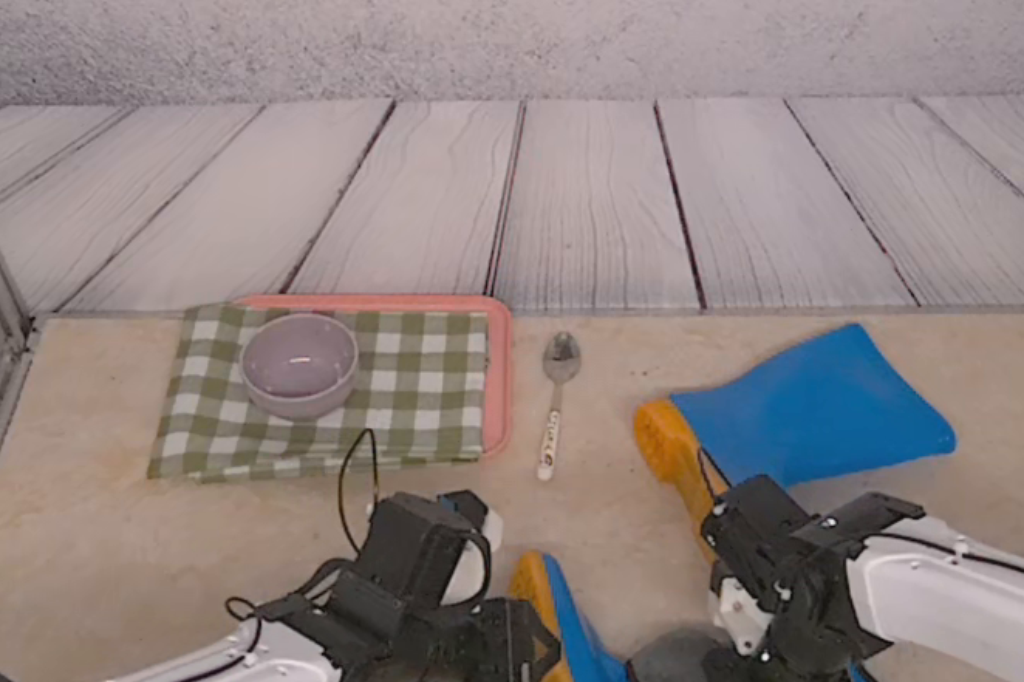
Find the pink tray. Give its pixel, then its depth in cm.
(495, 310), 122.9 cm
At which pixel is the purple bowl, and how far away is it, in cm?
(300, 365), 113.9 cm
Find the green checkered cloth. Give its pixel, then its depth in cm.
(419, 395), 116.3 cm
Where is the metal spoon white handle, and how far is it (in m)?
(560, 354), 1.181 m
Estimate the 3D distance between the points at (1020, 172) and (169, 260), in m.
0.858
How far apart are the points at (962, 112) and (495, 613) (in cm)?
66.8
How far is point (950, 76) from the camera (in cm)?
105.9
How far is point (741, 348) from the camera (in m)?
1.206
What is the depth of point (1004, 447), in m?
1.118
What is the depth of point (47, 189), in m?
1.152
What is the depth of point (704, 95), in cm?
107.7
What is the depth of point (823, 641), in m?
0.740
